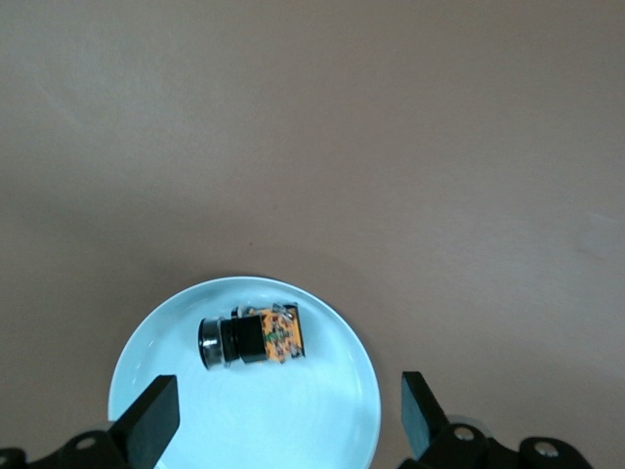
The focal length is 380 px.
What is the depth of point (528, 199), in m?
0.27
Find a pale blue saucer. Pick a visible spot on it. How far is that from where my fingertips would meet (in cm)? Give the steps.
Where the fingertips would meet: at (291, 382), depth ≈ 16.4 cm
Pale blue saucer: at (303, 412), depth ≈ 27.0 cm
Ahead = object depth - fingertip depth = 27.0 - 16.4 = 10.6 cm
Right of the fingertips ≈ 0.1 cm
Down from the fingertips ≈ 6.2 cm
Total distance = sqrt(ahead^2 + right^2 + down^2) = sqrt(10.6^2 + 0.1^2 + 6.2^2) = 12.3 cm
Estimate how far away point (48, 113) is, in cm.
27.2
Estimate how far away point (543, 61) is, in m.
0.27
